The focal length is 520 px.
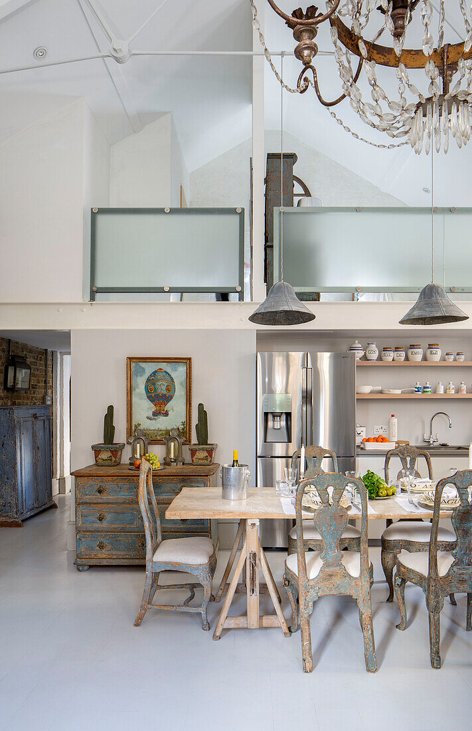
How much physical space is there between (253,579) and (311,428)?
77.1 inches

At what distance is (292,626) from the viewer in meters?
3.29

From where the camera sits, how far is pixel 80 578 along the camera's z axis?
429 centimetres

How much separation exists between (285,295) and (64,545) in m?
3.67

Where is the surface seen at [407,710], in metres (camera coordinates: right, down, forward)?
(0.81, 1.62, 2.47)

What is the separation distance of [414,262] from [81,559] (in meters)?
4.03

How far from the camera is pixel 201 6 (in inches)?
194

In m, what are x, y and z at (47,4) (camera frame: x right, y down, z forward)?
(-1.51, -2.89, 4.19)

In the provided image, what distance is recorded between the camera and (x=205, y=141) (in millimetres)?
7438

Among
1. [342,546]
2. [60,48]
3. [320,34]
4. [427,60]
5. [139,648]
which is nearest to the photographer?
[427,60]

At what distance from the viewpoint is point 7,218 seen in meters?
5.08

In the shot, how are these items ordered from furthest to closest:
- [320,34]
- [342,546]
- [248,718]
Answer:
[320,34]
[342,546]
[248,718]

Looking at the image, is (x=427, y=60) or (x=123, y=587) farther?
(x=123, y=587)

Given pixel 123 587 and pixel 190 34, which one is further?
pixel 190 34

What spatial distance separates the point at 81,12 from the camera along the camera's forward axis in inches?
171

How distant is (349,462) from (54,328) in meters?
3.10

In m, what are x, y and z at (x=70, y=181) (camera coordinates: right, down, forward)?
(-1.60, -1.78, 5.09)

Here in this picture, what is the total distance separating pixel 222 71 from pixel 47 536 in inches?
214

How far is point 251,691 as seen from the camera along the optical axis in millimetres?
2627

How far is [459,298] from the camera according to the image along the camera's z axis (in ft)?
16.9

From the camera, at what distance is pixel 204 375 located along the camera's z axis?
16.8ft

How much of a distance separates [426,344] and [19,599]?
15.3ft

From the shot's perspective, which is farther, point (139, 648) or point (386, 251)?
point (386, 251)
